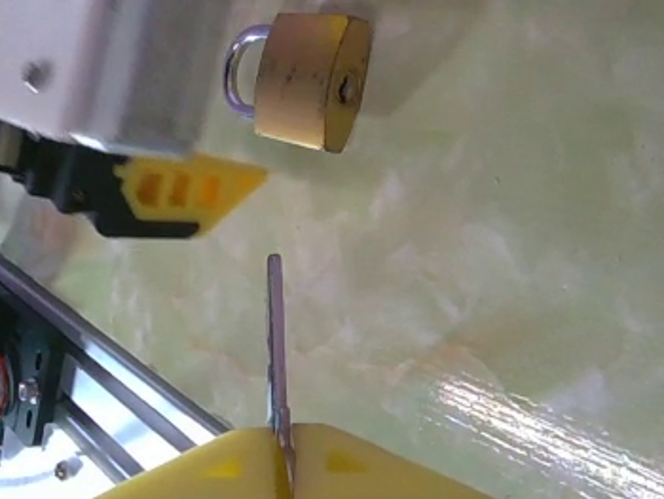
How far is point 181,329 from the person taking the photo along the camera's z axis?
1.102 ft

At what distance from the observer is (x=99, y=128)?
0.140 m

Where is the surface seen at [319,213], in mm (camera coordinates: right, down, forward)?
(-5, -14, 278)

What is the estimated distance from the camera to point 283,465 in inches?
3.21

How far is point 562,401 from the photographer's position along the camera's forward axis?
213mm

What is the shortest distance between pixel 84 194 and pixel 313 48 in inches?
3.78

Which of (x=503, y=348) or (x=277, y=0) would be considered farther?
(x=277, y=0)

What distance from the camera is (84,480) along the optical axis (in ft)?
1.293

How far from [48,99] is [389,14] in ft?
0.487

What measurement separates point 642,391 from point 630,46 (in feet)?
0.294

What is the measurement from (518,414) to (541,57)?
103 millimetres

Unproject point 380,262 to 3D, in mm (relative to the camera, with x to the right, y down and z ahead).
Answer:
(16, 4, 257)

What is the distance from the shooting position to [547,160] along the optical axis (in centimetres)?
21.5

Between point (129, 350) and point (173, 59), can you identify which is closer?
point (173, 59)

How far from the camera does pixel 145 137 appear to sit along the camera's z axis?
0.479 feet

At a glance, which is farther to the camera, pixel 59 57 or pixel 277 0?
pixel 277 0

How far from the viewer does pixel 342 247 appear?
270 mm

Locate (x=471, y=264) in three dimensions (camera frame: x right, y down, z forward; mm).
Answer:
(42, 4, 233)

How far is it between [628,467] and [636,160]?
7.9 centimetres

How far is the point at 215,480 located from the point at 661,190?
0.509 ft

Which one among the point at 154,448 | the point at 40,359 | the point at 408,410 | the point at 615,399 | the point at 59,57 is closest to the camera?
the point at 59,57

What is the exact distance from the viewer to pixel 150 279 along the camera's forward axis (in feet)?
1.164

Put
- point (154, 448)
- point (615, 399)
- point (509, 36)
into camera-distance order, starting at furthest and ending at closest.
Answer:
point (154, 448) → point (509, 36) → point (615, 399)
